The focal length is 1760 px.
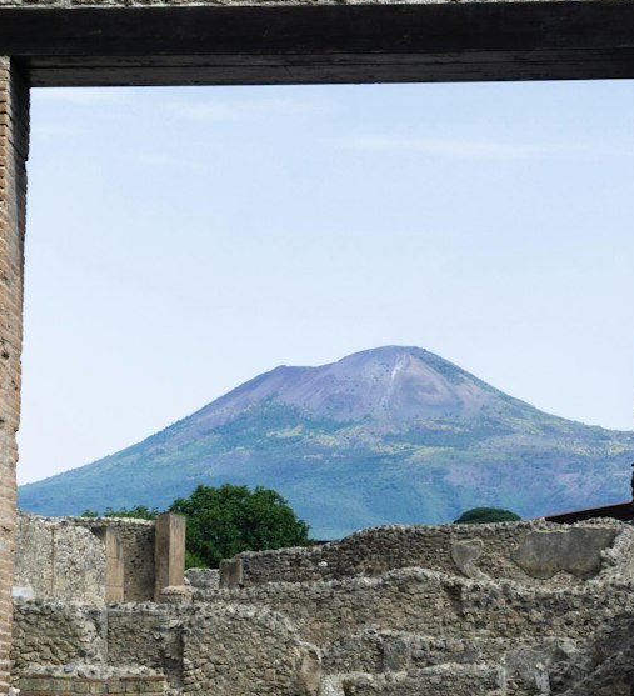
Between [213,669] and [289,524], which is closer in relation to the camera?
[213,669]

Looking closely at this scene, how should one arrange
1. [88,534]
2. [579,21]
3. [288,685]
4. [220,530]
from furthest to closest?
1. [220,530]
2. [88,534]
3. [288,685]
4. [579,21]

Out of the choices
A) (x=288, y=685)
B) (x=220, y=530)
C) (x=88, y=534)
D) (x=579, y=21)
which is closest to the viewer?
(x=579, y=21)

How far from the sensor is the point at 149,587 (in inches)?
1583

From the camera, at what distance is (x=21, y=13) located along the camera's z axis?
686 cm

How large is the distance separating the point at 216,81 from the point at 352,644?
1831cm

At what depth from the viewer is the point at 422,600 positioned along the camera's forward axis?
28559 mm

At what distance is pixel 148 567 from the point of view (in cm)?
4067

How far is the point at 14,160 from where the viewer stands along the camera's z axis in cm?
696

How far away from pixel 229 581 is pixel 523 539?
6.73 metres

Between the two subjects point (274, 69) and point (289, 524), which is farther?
point (289, 524)

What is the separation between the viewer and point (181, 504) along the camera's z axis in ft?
193

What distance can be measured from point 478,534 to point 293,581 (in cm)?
380

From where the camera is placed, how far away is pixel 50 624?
77.5ft

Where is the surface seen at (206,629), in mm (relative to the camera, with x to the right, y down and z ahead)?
(-1465, 3756, 23604)

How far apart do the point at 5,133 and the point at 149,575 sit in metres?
34.3

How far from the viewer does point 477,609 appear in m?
28.1

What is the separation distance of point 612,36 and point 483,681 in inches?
641

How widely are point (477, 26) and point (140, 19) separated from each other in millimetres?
1302

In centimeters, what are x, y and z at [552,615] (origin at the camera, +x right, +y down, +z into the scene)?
(369, 421, 2754)

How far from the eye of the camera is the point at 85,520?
40264mm

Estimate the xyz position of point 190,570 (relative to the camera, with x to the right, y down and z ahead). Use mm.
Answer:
(-3131, 5532, 43958)

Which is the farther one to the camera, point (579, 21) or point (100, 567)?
point (100, 567)
